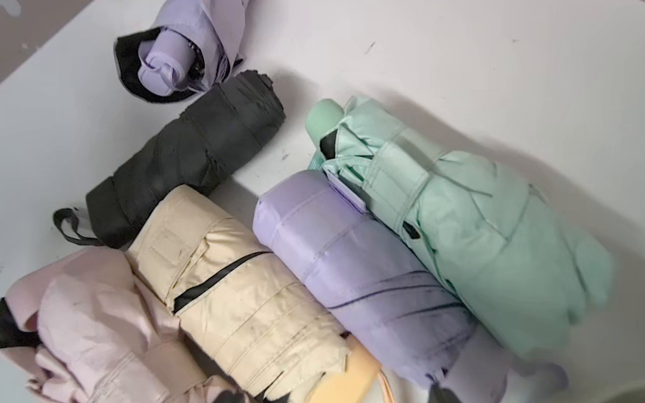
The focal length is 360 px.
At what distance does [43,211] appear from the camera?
307 mm

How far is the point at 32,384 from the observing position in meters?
0.20

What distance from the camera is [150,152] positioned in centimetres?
26.2

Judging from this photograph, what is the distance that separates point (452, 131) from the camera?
10.54 inches

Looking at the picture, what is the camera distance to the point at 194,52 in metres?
0.28

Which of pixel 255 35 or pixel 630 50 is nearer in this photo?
pixel 630 50

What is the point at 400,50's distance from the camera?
304 millimetres

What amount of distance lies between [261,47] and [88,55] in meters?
0.18

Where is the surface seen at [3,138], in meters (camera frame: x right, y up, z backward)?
(-0.300, 0.055, -0.347)

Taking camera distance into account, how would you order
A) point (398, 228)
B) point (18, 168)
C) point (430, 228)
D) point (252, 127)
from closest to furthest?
point (430, 228) → point (398, 228) → point (252, 127) → point (18, 168)

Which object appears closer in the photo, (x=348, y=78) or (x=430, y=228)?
(x=430, y=228)

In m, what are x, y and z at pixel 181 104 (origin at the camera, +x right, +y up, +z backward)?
(-0.125, 0.081, -0.325)

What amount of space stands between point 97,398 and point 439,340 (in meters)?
0.17

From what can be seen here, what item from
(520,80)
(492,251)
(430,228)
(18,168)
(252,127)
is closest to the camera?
(492,251)

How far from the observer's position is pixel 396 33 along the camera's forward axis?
1.020ft

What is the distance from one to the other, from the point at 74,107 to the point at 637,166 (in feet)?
1.52

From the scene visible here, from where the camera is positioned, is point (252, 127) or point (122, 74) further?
point (122, 74)

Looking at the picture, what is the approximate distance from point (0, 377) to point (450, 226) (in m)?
0.32

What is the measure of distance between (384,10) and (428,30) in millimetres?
45

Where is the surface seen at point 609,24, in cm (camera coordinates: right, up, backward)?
(22.7, 13.0, -27.8)

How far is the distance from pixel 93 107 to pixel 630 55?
453 millimetres

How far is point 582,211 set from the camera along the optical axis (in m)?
0.23

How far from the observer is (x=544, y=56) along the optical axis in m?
0.28
